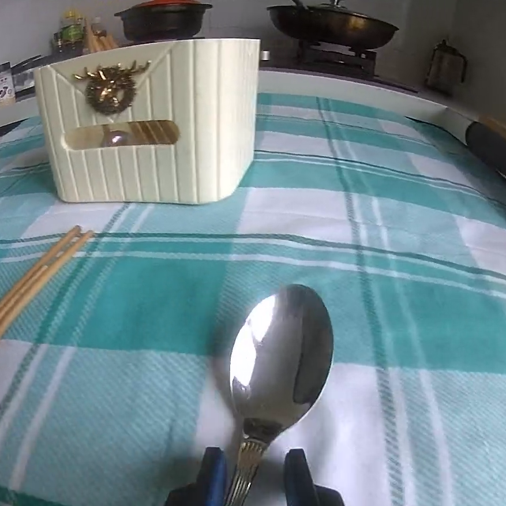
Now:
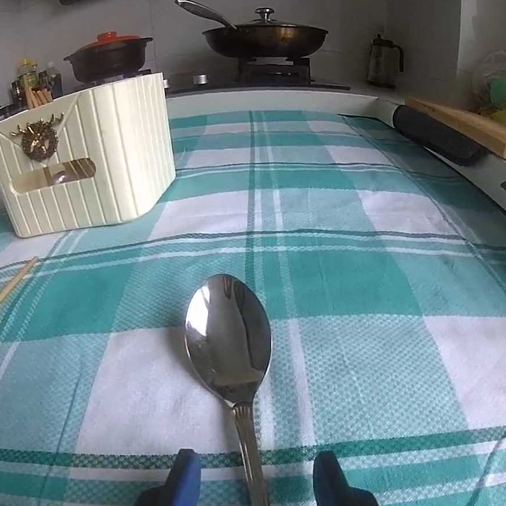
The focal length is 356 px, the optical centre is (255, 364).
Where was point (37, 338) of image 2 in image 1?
[103, 347]
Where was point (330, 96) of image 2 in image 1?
[399, 96]
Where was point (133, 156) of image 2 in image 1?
[227, 129]
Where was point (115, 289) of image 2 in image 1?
[207, 295]
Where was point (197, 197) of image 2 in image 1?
[285, 188]
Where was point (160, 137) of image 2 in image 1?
[249, 110]
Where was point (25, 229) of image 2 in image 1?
[73, 193]
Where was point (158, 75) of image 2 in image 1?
[256, 41]
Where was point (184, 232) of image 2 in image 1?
[282, 232]
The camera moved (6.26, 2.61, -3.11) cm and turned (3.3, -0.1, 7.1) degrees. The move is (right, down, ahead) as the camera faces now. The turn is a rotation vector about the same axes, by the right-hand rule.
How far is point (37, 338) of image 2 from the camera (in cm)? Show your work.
Match in image 1: (103, 347)
Lens distortion: too large to triangulate
Depth ≈ 19.0 cm
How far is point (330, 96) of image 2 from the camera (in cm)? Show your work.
Match in image 1: (399, 96)
Lens distortion: too large to triangulate
Depth ≈ 53.5 cm
